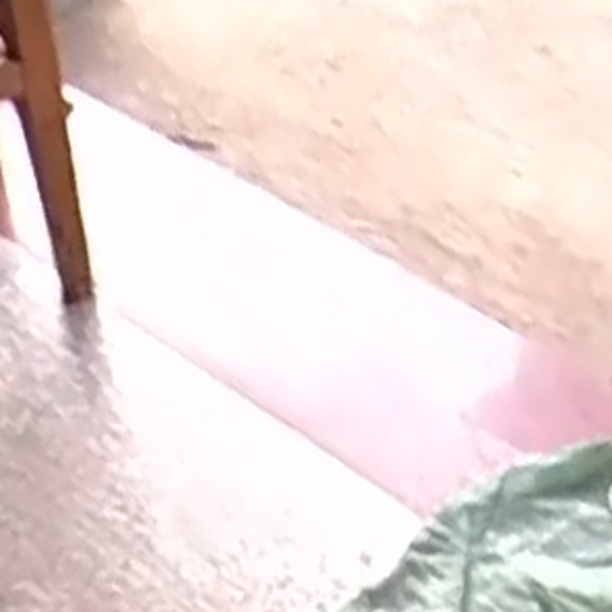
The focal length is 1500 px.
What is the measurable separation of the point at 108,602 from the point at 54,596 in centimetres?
4.2

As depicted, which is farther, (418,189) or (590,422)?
(418,189)

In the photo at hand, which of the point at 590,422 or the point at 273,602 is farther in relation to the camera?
the point at 590,422

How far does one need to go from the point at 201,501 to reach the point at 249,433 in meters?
0.08

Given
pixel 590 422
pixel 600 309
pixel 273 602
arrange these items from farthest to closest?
pixel 600 309 → pixel 590 422 → pixel 273 602

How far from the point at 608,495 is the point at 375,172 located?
589 millimetres

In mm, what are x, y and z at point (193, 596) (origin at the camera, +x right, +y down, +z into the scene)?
(-83, 214, 1094)

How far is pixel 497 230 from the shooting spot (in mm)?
1530

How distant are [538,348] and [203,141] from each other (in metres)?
0.49

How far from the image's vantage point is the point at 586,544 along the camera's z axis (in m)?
1.13

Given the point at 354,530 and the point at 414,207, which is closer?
the point at 354,530

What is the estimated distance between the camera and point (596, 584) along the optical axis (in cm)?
108.4

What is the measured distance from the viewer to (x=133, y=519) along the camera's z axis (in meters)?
1.16

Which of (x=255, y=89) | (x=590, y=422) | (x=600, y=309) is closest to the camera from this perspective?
(x=590, y=422)

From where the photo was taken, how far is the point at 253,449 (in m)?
1.21

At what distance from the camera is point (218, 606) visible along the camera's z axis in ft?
3.56

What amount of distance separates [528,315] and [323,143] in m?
0.36

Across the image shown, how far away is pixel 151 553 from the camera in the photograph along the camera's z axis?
1.13m

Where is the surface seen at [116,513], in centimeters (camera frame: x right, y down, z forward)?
(-14.9, 16.4, 116.9)

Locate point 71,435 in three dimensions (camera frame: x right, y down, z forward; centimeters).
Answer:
(-19.5, 10.8, 123.8)

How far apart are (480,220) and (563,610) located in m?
0.58

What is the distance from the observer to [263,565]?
1122mm

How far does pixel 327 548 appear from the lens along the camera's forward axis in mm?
1129
